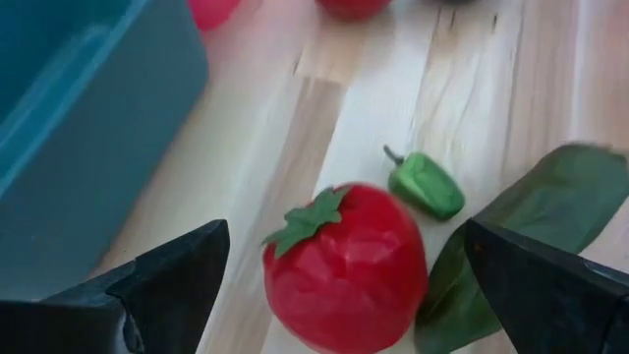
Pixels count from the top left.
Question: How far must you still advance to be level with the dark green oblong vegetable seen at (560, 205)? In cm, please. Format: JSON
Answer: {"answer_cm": 2.9}

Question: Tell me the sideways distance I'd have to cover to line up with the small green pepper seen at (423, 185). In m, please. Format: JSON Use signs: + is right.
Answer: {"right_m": 0.042}

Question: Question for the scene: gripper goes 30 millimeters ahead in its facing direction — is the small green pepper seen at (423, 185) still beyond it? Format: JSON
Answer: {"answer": true}

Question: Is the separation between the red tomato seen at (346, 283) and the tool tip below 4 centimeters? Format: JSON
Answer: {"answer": true}

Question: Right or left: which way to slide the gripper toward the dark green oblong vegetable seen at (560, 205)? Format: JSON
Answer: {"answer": "right"}

